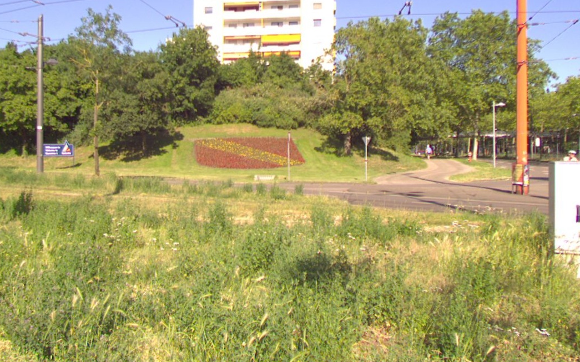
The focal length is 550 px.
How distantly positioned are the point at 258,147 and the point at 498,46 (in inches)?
1532

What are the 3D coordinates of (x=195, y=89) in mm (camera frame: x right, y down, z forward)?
(-9200, -8698, 52923)

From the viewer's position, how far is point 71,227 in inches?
304

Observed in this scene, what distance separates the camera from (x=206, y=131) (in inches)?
2073

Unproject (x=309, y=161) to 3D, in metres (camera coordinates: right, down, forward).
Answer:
(1.59, -1.63, 46.58)

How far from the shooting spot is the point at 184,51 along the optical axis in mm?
50770

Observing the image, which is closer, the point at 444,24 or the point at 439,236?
the point at 439,236

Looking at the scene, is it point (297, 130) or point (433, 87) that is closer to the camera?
point (297, 130)

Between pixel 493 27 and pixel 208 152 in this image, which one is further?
pixel 493 27

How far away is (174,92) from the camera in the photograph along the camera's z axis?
5106 cm

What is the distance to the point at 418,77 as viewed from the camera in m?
71.3

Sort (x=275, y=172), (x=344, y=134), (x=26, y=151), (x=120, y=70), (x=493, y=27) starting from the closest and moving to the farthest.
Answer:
(x=120, y=70), (x=275, y=172), (x=344, y=134), (x=26, y=151), (x=493, y=27)

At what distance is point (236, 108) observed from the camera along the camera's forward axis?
177 feet

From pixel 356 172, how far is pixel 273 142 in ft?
29.7

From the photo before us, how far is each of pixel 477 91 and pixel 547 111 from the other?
17.1m

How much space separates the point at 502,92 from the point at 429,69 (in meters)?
9.02

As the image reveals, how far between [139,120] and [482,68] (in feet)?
172

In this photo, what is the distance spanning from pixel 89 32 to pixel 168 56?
25.9 meters

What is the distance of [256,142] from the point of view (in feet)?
164

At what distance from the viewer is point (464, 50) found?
7407 centimetres

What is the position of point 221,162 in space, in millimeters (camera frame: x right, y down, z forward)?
(-5526, -1436, 44037)

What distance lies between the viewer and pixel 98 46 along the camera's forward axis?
23.4 metres

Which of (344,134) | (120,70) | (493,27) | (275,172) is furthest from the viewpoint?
(493,27)
